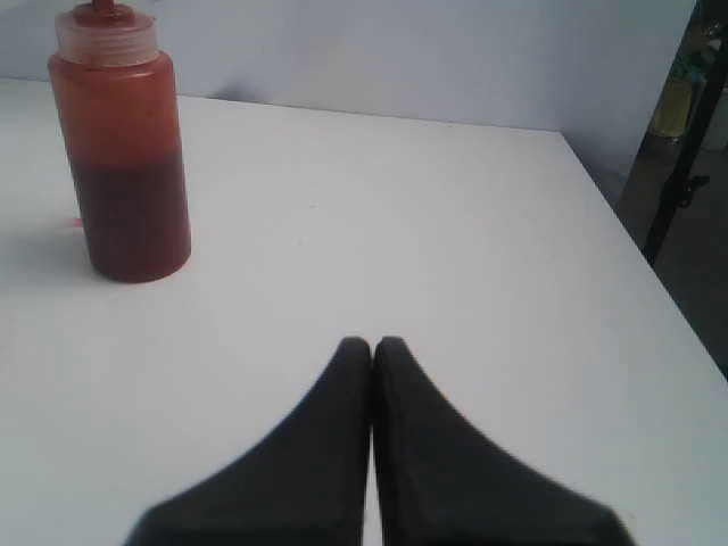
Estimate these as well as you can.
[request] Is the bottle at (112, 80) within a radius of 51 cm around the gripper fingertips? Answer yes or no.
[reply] yes
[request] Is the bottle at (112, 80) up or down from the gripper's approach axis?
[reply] up
